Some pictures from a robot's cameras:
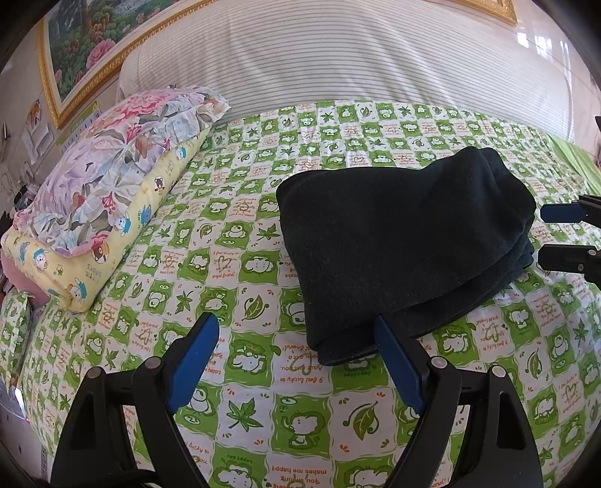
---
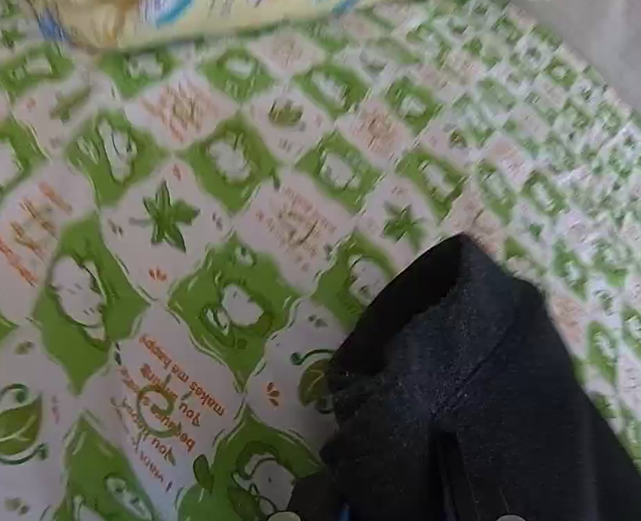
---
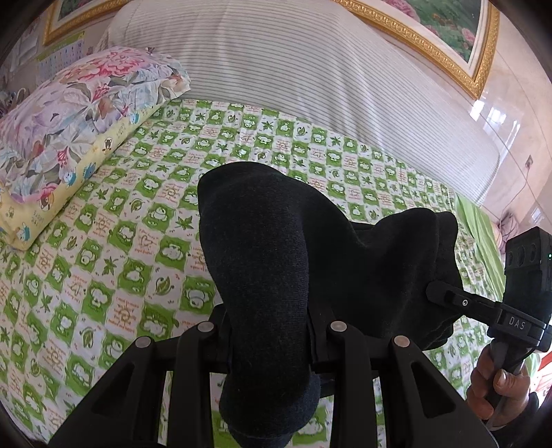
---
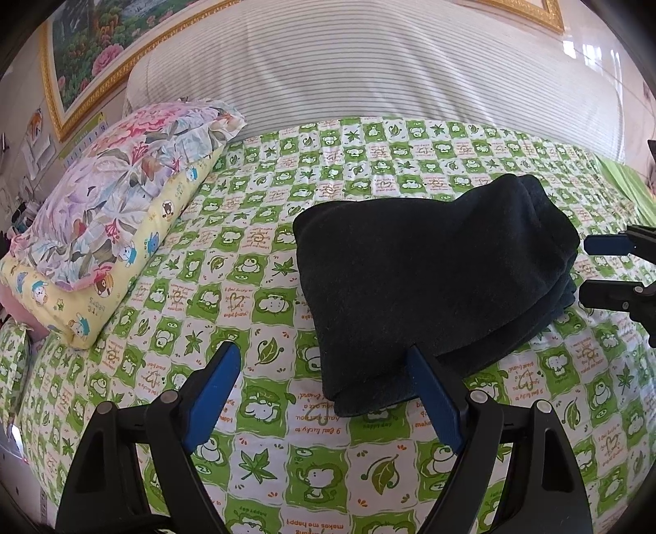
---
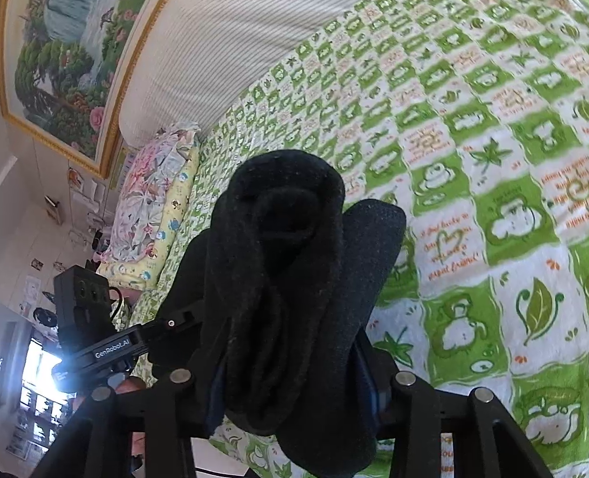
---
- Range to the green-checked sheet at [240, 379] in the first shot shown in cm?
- 15 cm
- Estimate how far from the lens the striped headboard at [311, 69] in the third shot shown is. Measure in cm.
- 37 cm
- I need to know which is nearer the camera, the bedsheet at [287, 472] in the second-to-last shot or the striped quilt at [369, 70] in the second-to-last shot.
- the bedsheet
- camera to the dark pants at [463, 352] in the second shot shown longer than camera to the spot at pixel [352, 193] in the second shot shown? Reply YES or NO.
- NO
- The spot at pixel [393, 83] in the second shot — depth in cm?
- 27 cm
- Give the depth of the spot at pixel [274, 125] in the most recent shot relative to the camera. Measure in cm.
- 51 cm
